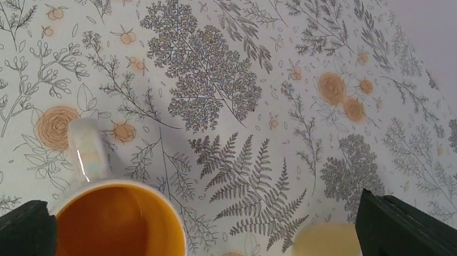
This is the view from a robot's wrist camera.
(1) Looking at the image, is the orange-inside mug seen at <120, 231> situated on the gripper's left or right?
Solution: left
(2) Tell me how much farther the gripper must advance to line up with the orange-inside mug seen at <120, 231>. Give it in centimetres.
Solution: 15.0 cm
